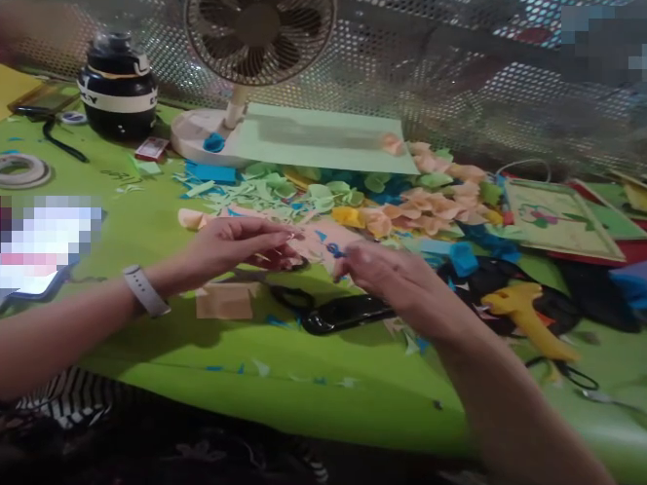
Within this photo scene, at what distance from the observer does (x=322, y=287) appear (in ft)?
1.302

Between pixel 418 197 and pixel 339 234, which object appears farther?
pixel 418 197

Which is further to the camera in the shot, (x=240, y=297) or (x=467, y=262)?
(x=467, y=262)

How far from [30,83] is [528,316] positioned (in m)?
0.922

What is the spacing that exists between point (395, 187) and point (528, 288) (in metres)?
0.254

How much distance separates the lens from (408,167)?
0.536 m

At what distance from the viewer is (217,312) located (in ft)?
1.039

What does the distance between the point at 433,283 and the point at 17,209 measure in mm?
473

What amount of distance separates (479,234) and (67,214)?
61.6cm

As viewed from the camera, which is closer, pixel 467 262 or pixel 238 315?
pixel 238 315

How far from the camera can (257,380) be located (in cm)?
29.5

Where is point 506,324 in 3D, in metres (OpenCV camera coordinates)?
(0.221, 0.137, 0.490)

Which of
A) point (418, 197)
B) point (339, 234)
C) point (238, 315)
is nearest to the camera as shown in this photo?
point (238, 315)

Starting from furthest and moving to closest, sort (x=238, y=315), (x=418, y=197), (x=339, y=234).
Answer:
(x=418, y=197), (x=339, y=234), (x=238, y=315)

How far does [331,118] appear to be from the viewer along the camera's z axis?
0.578 meters

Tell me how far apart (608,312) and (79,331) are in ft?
2.241

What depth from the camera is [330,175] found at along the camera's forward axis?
529mm

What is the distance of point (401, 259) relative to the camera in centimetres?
26.1

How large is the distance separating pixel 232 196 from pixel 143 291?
259 mm

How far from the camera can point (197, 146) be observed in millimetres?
435

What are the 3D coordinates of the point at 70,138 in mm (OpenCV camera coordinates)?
(-395, -219, 377)

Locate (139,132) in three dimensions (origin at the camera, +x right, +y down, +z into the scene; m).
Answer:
(-0.294, -0.240, 0.420)

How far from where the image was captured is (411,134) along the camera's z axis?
641mm
